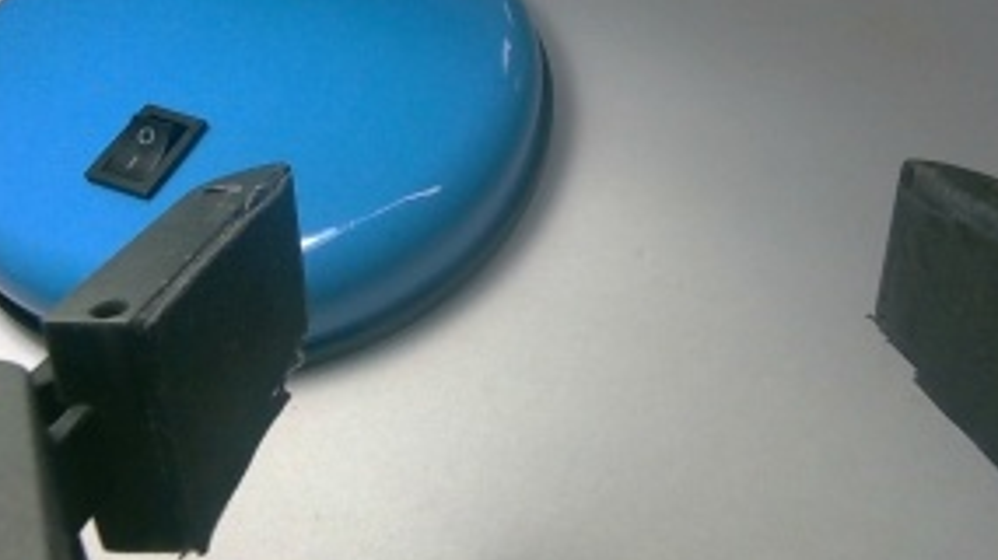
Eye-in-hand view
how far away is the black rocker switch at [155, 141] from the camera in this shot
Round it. 16 centimeters
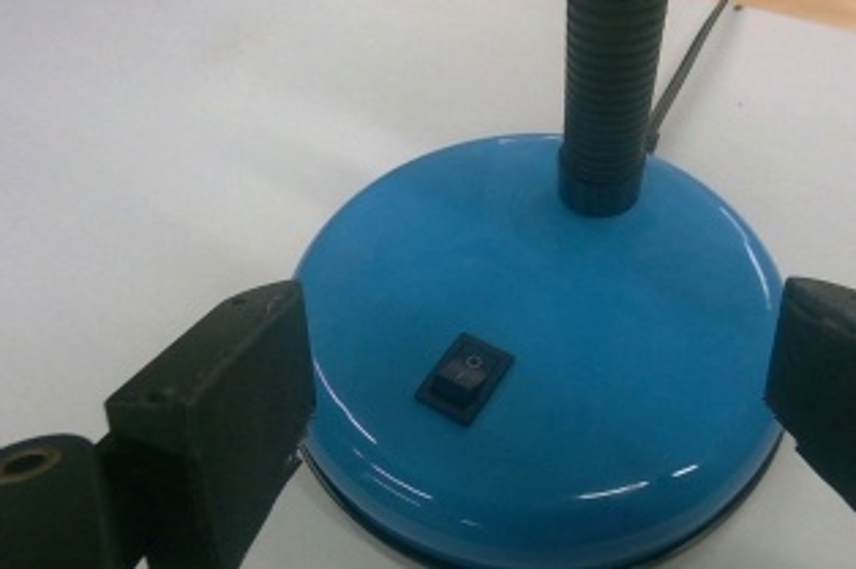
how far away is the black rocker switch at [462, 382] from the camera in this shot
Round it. 14 centimeters
